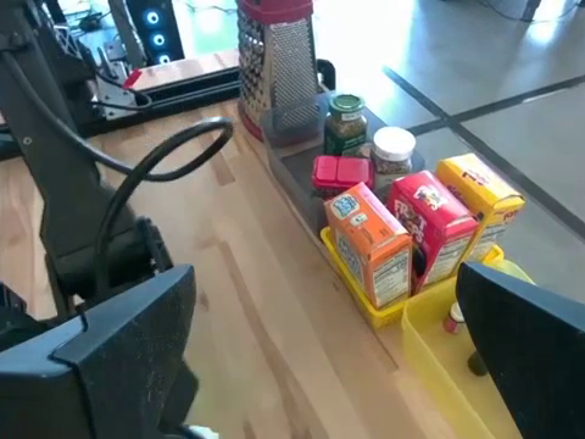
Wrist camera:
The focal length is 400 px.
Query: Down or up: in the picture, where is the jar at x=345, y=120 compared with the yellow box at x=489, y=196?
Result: up
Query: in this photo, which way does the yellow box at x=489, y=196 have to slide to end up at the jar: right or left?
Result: left
